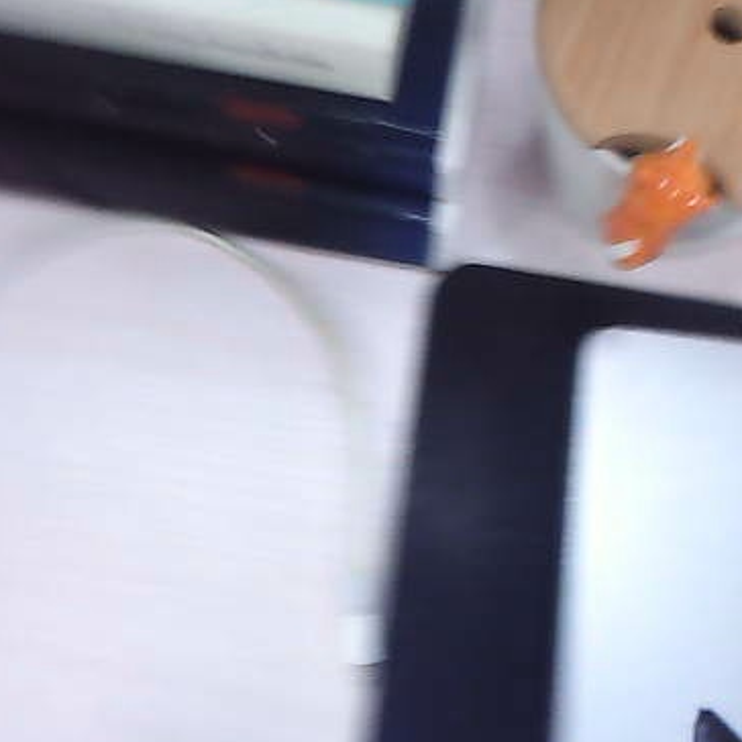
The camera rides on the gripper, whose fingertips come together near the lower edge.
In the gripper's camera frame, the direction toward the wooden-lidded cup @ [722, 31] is up.
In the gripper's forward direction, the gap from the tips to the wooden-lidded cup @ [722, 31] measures 21.5 cm.
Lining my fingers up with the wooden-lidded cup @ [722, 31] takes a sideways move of 8.8 cm right.
